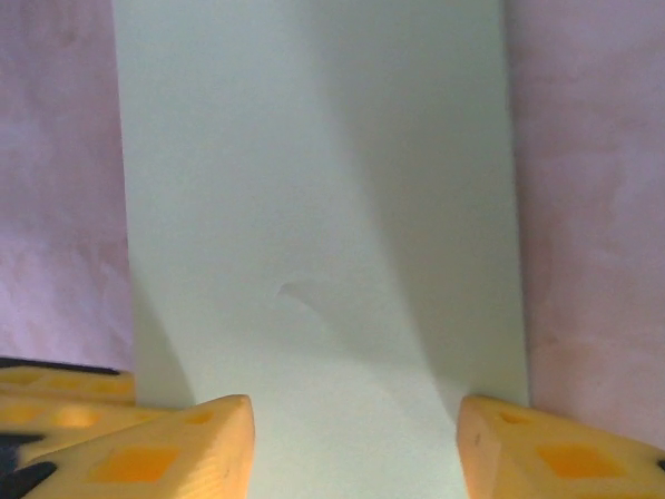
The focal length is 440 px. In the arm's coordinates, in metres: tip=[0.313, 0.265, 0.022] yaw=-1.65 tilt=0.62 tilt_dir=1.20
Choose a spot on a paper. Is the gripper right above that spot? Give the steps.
Paper: at (320, 192)
Going straight down, the gripper lands at: (385, 393)
Offset right in the image ≈ -0.018 m
Offset up in the image ≈ 0.046 m
Image right, in the arm's axes = (cos(yaw), sin(yaw)) = (cos(-1.65), sin(-1.65)) = (-0.079, -0.997)
Image up, in the arm's axes = (-sin(yaw), cos(yaw)) = (0.997, -0.079)
Move = offset right × image right + offset up × image up = -0.018 × (-0.079, -0.997) + 0.046 × (0.997, -0.079) = (0.047, 0.014) m
Target = tip + move = (0.313, 0.265) + (0.047, 0.014) = (0.360, 0.279) m
Distance to move = √(0.047² + 0.014²) = 0.049 m
Lined up (within 0.02 m)? 0.049 ≥ 0.02, so no
